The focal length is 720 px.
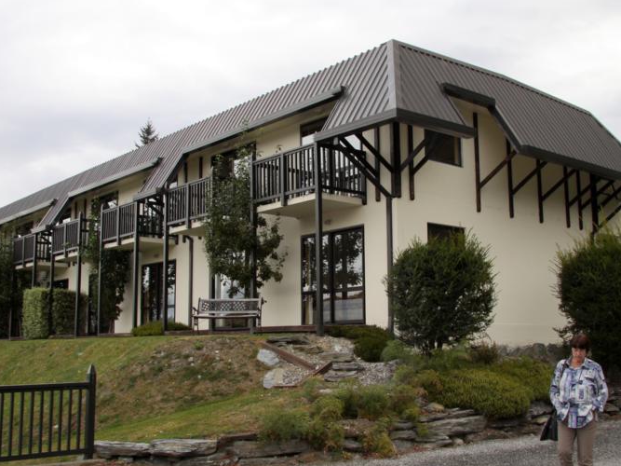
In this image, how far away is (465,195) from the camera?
18090mm

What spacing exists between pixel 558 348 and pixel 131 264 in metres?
15.2

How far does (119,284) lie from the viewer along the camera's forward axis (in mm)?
25350

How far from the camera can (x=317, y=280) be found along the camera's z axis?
16.2 m

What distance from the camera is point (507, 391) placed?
11.6 m

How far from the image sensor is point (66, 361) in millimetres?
18758

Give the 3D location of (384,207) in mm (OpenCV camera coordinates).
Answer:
(1680, -578, 16248)

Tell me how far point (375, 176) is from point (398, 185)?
586 millimetres

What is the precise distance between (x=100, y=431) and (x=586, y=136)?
50.7ft

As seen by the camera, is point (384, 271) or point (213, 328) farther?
point (213, 328)

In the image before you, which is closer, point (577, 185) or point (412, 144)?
point (412, 144)

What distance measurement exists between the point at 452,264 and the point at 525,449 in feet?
11.7

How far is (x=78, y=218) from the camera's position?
27364 millimetres

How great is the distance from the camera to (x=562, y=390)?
7.49 meters

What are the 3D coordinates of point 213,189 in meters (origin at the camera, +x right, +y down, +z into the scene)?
(-2.53, -1.13, 18.81)

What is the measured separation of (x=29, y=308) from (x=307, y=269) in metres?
14.2

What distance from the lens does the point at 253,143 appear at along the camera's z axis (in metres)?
19.9

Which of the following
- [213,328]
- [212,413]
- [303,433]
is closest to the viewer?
[303,433]

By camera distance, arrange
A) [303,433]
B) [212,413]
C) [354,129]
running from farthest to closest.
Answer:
[354,129], [212,413], [303,433]

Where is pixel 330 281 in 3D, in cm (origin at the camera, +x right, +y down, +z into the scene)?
(47, 117, 1725)

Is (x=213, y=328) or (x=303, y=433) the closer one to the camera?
(x=303, y=433)

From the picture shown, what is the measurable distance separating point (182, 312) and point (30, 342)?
16.8 feet

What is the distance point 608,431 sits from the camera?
1173 cm
